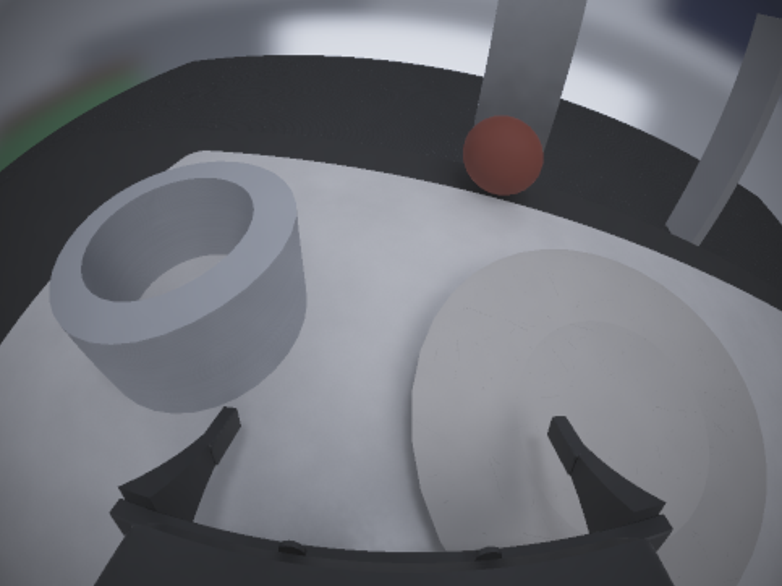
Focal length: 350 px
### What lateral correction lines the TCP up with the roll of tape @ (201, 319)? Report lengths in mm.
left 55

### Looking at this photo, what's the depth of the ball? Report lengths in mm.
198

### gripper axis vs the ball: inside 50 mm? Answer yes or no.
No.

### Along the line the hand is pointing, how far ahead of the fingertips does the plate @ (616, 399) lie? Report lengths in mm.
27

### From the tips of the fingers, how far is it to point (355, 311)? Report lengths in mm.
66

